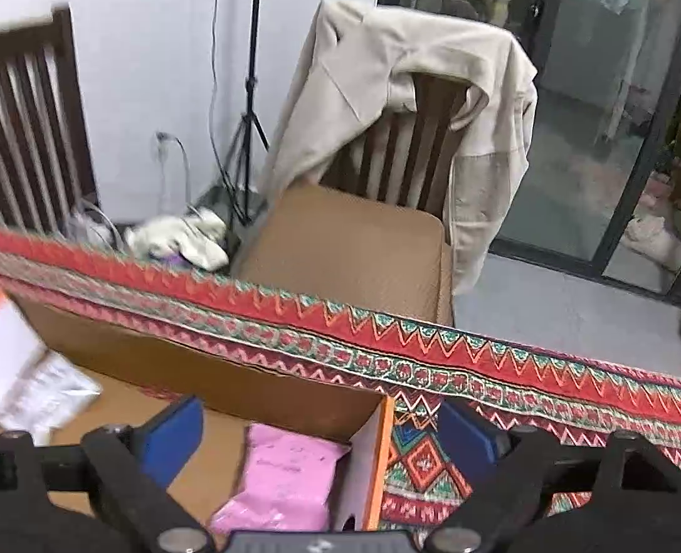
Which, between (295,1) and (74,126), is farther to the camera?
(295,1)

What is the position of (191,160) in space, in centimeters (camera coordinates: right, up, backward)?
(-52.4, 41.4, -156.0)

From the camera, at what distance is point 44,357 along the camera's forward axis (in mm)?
350

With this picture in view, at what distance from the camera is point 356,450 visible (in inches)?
11.92

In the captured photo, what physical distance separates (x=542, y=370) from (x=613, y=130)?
1.724 m

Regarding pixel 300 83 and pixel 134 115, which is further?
pixel 134 115

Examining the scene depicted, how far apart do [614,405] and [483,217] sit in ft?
2.214

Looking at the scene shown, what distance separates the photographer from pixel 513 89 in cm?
84.9

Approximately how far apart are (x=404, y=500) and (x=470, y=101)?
2.676ft

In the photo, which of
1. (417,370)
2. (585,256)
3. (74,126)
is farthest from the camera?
(585,256)

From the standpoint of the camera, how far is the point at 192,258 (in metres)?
0.919

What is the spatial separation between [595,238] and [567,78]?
27.92 inches

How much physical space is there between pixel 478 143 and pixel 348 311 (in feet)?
2.116

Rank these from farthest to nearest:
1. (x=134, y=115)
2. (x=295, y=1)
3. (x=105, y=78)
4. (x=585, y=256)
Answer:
(x=585, y=256) > (x=295, y=1) > (x=134, y=115) > (x=105, y=78)

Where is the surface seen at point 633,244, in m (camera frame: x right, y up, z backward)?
(1.530, 0.178, -2.080)

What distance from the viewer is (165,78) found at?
123.3 centimetres

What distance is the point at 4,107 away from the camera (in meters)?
0.680

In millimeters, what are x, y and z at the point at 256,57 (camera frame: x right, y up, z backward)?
(-278, 747, -1447)

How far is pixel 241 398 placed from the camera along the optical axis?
12.68 inches

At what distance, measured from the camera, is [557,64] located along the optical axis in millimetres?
1578

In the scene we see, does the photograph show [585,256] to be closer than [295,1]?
No

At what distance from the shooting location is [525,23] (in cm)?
144.0

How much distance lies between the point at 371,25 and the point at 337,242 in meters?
0.463
